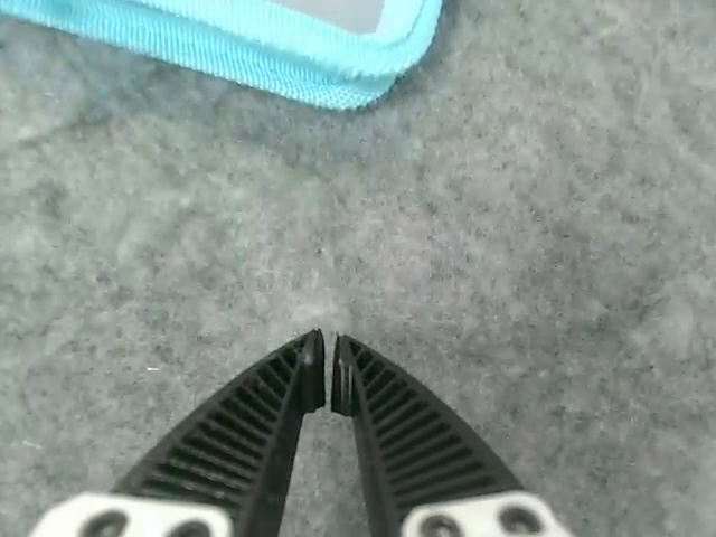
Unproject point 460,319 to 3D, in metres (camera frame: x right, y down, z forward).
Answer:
(0.028, 0.015, 0.151)

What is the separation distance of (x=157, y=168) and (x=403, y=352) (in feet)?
0.288

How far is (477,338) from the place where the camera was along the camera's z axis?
15.1 centimetres

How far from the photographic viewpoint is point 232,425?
100mm

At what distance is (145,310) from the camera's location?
0.450ft

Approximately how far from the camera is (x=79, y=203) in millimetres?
139

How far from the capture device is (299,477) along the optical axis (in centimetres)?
13.7

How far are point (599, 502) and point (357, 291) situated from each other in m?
0.094

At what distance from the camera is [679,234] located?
0.167 meters

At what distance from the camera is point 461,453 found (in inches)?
3.59

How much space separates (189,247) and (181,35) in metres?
0.060

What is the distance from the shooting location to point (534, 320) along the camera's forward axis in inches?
6.08

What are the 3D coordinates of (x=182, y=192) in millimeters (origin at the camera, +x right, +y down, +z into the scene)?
(-53, -22, 143)

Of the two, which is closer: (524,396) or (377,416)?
(377,416)

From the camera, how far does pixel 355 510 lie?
0.139 m

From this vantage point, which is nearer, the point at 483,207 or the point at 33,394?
the point at 33,394

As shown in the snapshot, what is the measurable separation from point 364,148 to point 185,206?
0.182 ft

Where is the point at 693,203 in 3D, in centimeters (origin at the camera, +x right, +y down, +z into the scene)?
(10.9, -2.2, 17.0)

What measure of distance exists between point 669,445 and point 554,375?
0.042 metres

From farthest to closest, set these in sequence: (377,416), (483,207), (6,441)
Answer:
(483,207)
(6,441)
(377,416)

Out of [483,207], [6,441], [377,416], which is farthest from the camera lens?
[483,207]

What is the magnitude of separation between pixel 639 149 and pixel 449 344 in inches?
3.70

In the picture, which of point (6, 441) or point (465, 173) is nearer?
point (6, 441)
